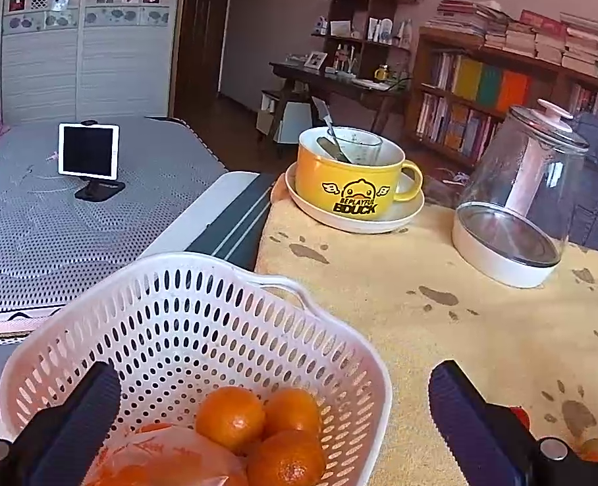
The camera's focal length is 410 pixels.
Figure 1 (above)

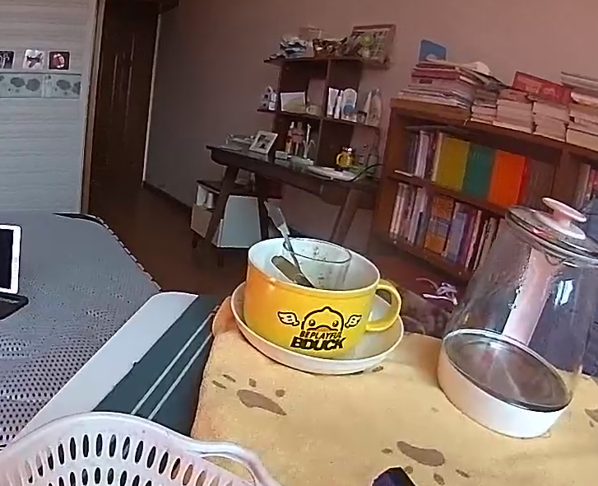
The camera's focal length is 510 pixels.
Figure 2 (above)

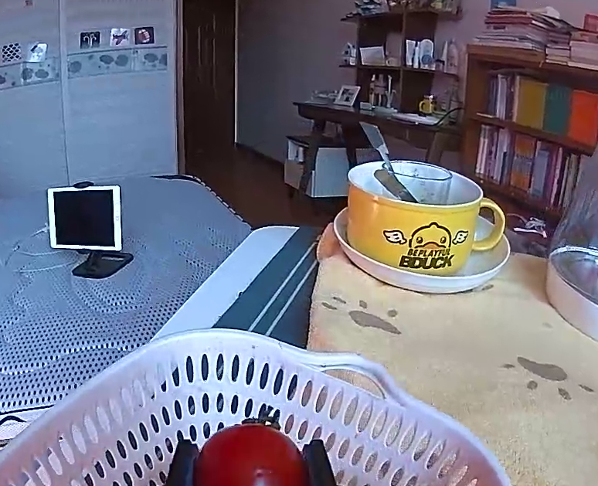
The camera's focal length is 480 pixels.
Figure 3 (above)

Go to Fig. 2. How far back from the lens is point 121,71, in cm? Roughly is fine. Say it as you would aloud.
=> five hundred five centimetres
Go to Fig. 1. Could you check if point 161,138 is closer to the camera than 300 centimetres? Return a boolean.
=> true
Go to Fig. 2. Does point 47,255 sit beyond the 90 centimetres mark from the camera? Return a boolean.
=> true
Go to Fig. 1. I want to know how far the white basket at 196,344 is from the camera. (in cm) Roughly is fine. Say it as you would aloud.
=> twenty-six centimetres
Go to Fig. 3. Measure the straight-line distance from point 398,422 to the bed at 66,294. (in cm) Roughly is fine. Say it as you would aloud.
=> one hundred eight centimetres
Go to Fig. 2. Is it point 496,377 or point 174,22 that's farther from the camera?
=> point 174,22
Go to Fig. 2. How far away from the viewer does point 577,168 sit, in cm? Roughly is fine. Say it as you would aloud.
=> one hundred thirty-nine centimetres
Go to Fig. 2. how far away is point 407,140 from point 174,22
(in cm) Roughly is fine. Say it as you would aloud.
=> three hundred seventy-four centimetres
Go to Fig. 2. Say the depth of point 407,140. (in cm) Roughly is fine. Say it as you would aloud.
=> two hundred six centimetres
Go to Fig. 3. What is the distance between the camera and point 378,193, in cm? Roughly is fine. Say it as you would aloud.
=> forty-five centimetres
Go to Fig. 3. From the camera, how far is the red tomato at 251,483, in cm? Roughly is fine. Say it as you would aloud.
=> nine centimetres
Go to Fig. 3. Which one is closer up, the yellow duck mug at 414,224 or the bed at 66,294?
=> the yellow duck mug
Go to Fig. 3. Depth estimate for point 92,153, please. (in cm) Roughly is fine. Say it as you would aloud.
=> three hundred twenty-three centimetres
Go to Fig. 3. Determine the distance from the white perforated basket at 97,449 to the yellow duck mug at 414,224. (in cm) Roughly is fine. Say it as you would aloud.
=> thirty-two centimetres
